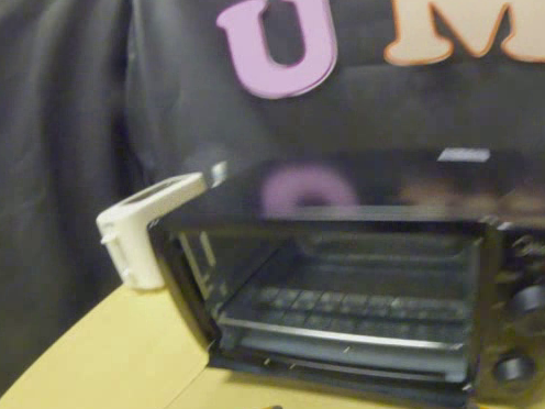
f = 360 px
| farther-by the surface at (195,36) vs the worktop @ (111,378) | 39.7cm |
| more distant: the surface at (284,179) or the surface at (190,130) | The surface at (190,130) |
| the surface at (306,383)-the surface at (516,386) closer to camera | The surface at (516,386) |
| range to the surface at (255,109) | 78.9cm |
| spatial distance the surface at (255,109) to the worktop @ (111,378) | 64.9cm |
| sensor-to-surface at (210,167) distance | 91.5cm |
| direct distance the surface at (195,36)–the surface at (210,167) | 39.2cm |
